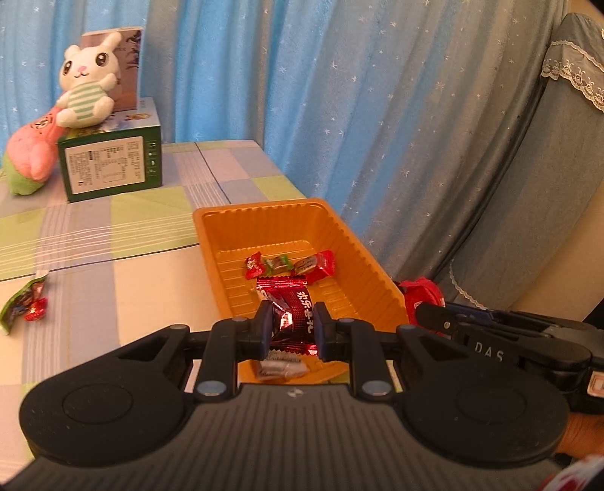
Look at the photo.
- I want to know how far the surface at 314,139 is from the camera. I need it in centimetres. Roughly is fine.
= 87
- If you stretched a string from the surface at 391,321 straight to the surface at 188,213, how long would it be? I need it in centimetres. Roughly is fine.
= 37
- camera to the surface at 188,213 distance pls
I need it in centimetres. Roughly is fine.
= 47
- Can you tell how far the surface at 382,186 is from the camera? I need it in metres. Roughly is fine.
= 1.09
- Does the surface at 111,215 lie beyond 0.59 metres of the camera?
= no
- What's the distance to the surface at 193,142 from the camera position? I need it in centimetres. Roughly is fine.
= 71
